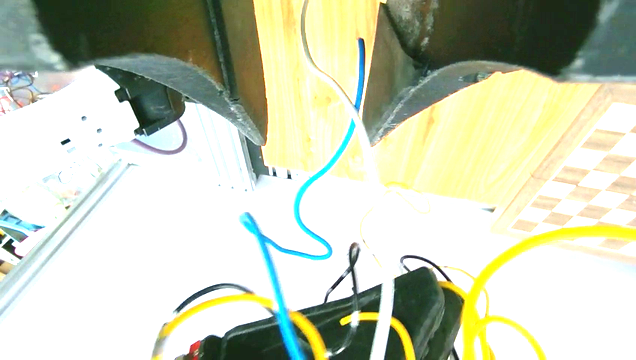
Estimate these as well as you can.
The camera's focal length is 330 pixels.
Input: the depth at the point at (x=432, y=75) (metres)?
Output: 0.07 metres
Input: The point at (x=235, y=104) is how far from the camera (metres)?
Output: 0.10 metres
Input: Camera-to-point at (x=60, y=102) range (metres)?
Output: 0.30 metres
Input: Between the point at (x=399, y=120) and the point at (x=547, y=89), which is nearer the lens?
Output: the point at (x=399, y=120)
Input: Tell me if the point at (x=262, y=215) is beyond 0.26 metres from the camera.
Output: yes
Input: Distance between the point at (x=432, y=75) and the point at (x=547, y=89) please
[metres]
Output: 0.39 metres
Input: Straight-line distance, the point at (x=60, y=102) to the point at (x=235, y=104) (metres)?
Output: 0.29 metres
